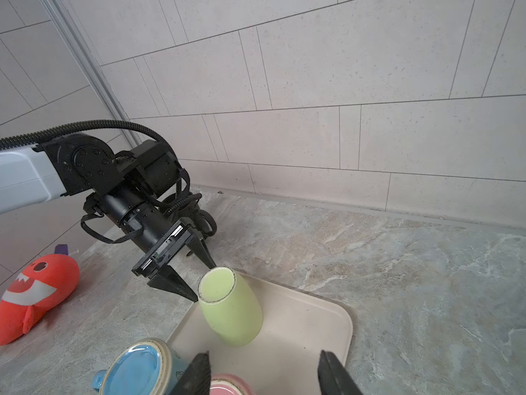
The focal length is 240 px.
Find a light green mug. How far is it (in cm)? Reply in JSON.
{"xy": [229, 305], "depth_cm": 33.1}
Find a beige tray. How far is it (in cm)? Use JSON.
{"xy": [308, 324], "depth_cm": 38.0}
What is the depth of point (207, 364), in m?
0.088
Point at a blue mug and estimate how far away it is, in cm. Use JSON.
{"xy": [134, 385], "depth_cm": 26.1}
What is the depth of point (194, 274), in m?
0.511
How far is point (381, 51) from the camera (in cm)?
35.5
